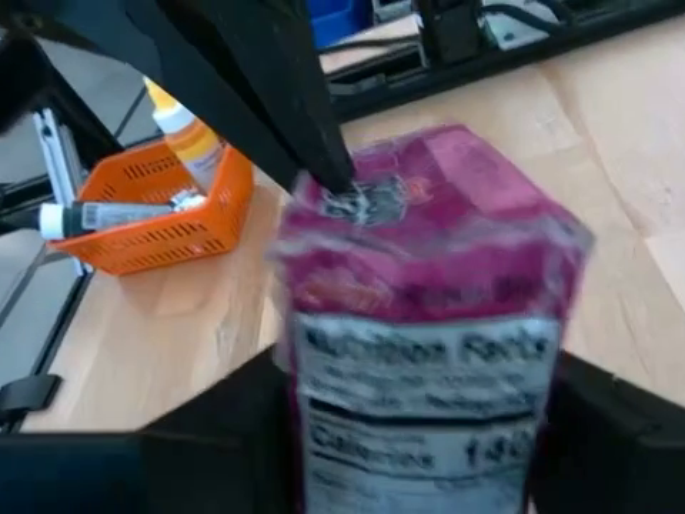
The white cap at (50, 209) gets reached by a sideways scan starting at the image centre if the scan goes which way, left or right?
Left
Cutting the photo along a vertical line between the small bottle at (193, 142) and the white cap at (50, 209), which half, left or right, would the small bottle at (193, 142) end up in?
Right
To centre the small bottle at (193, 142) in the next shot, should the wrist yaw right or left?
Left
